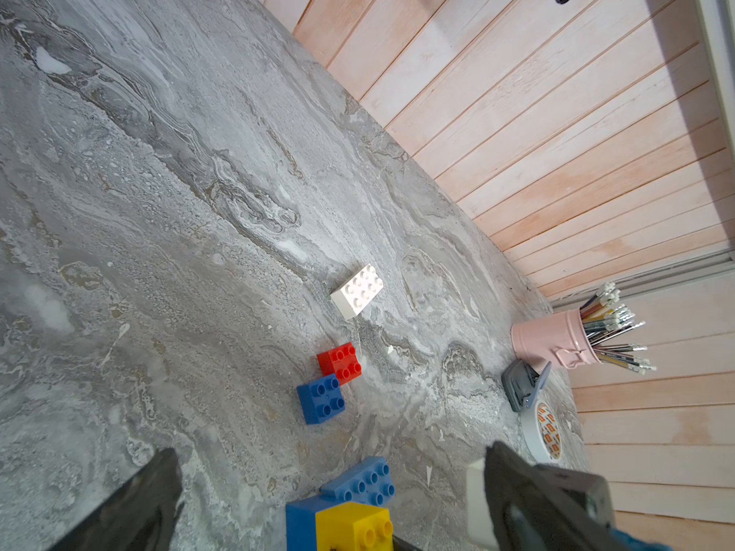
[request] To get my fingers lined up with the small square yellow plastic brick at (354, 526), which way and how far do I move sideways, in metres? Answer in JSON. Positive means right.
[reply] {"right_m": 0.013}
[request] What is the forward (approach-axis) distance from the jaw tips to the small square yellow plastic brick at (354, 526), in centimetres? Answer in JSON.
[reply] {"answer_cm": 4.0}
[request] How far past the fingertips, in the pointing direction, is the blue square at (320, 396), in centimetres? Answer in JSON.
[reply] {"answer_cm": 12.9}
